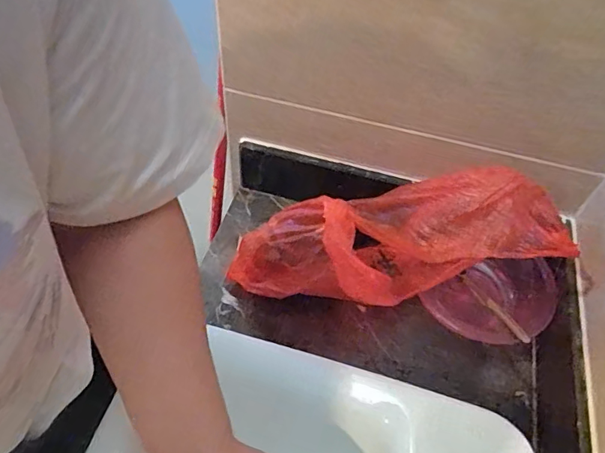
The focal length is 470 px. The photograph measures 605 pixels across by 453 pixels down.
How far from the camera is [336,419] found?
0.51m

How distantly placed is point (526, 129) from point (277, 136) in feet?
1.11

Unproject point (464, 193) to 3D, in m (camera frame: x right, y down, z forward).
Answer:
(0.201, -0.040, 0.579)

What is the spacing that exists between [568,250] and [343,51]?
349 millimetres

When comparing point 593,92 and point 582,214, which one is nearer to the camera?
point 593,92

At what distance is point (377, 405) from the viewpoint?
0.51 meters

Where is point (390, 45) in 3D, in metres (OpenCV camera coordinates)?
(0.105, -0.216, 0.559)

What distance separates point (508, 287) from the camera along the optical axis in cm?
68.4

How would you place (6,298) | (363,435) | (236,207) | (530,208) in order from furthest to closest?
(236,207) > (530,208) > (363,435) > (6,298)

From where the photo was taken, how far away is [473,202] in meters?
0.57

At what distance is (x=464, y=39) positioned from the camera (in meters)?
0.53

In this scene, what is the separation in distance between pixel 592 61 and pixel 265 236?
422 mm

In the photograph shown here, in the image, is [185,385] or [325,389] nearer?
[185,385]

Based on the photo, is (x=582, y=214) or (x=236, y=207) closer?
(x=582, y=214)

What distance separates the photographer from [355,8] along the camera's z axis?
53.3cm

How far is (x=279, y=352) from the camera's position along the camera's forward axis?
0.54 m

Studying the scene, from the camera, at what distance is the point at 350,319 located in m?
0.67

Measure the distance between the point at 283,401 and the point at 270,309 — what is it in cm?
17.3

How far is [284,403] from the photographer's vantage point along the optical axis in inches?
20.65

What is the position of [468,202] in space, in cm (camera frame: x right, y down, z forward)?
(20.4, -3.0, 57.6)

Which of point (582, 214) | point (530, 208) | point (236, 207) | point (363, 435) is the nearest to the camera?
point (363, 435)

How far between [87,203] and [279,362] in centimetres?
33.1

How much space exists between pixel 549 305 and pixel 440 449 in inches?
10.79
